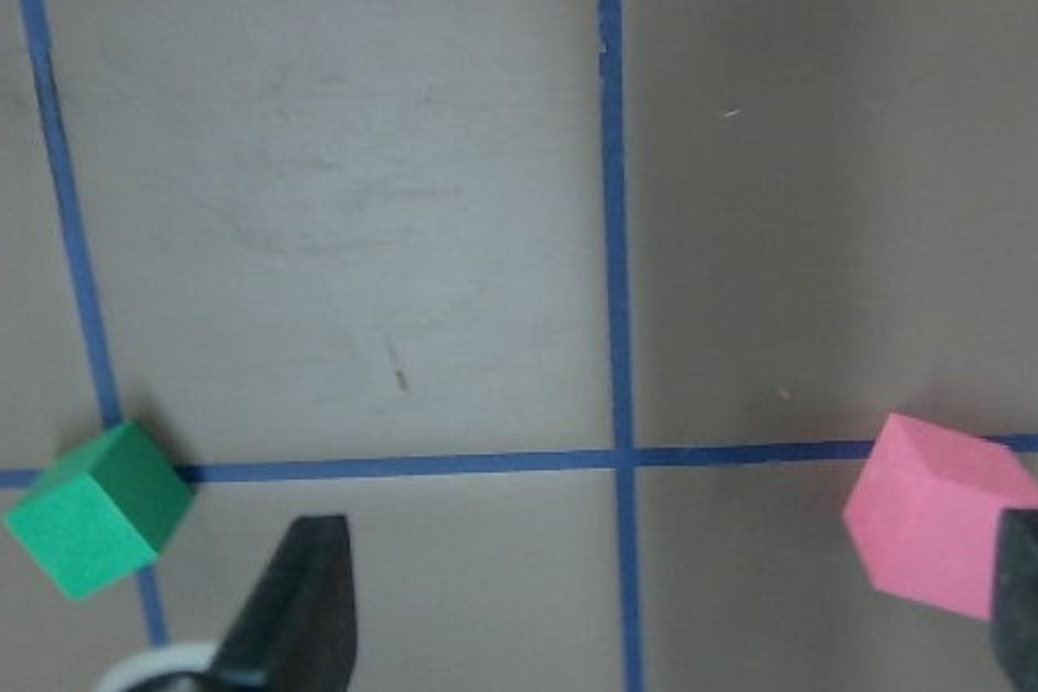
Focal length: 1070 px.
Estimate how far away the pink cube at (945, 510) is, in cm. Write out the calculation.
Physical size ≈ 7.8 cm
Edge pixels: (905, 596), (979, 439)
Size in the image = sqrt((979 - 905)^2 + (596 - 439)^2) = 174 px
Depth = focal length * physical size / size in the image = 1070 * 7.8 / 174 = 48.0 cm
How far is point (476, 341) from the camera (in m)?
0.487
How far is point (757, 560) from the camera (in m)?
0.527
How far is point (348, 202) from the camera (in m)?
0.465
